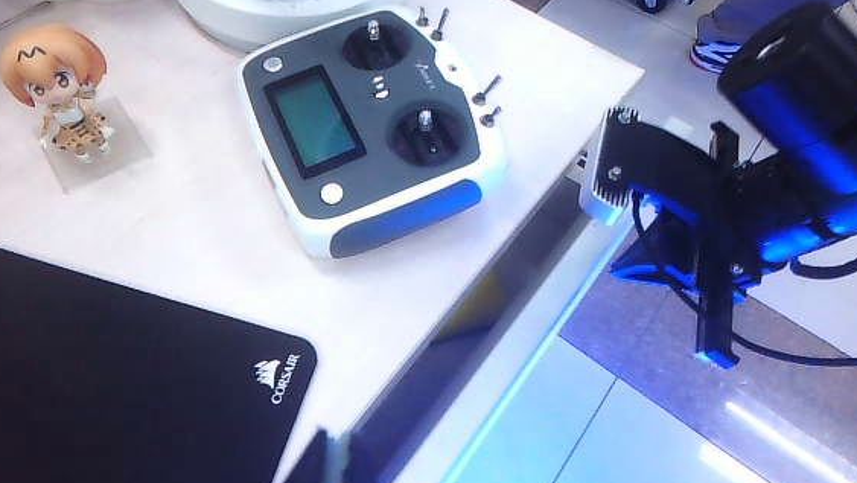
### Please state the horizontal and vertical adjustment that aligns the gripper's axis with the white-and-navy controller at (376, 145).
0.011 metres to the left and 0.120 metres down

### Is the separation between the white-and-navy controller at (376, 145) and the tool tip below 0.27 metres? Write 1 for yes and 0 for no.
0

